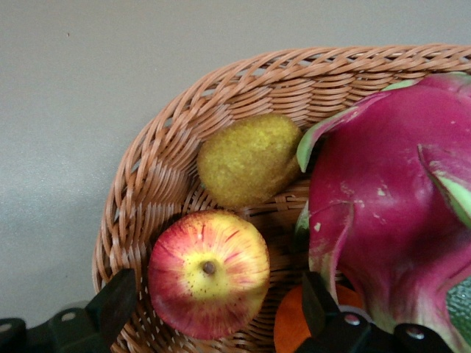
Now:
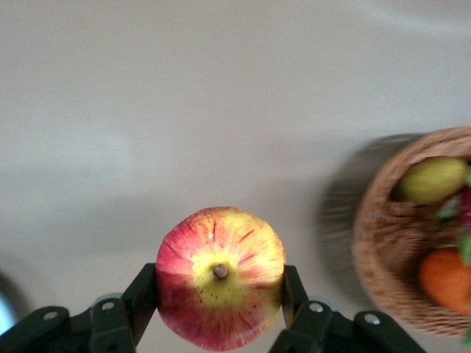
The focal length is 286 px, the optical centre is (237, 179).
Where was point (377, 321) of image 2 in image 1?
on the gripper
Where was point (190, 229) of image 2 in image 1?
moved
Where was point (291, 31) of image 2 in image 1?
out of view
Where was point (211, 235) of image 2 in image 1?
moved
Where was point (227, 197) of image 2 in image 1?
out of view
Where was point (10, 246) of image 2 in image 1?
out of view
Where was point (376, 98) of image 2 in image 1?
[171, 36]
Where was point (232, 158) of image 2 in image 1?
out of view
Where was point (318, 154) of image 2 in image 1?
[82, 137]
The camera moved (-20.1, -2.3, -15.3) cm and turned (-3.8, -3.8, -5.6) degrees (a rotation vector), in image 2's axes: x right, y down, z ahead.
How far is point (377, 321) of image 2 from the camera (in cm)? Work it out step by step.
In image 1: it moves with the camera, so can't triangulate
Depth ≈ 10.1 cm
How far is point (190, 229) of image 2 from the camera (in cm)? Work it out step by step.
In image 1: it moved, so can't triangulate
Depth ≈ 14.2 cm
